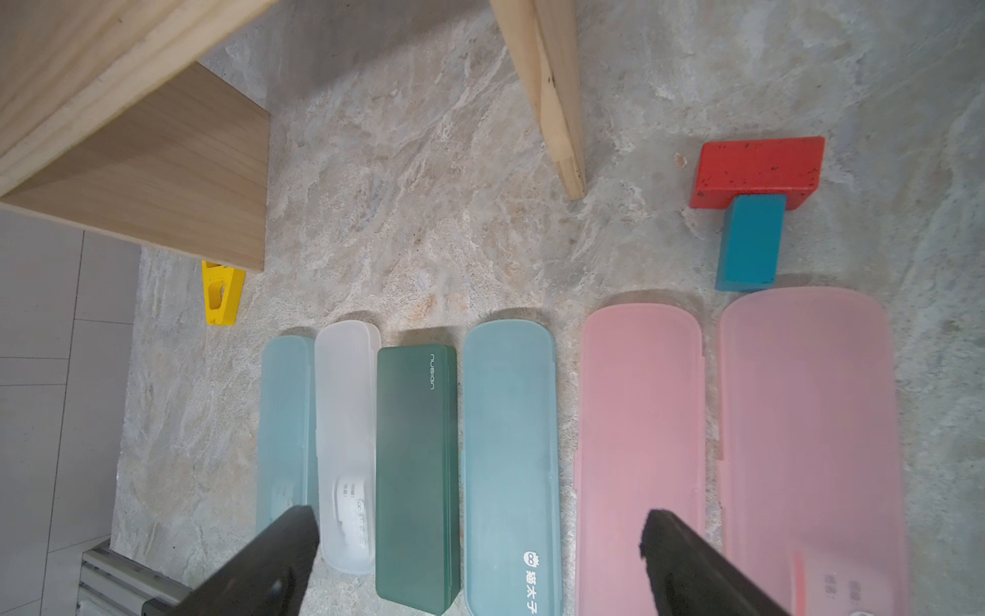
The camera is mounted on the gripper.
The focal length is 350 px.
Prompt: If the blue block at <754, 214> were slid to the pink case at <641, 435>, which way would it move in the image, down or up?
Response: down

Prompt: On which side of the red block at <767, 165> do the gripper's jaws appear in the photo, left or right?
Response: left

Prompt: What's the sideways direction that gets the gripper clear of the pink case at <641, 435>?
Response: left

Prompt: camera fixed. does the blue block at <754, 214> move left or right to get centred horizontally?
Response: left

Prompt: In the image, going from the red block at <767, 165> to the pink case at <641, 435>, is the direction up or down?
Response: down

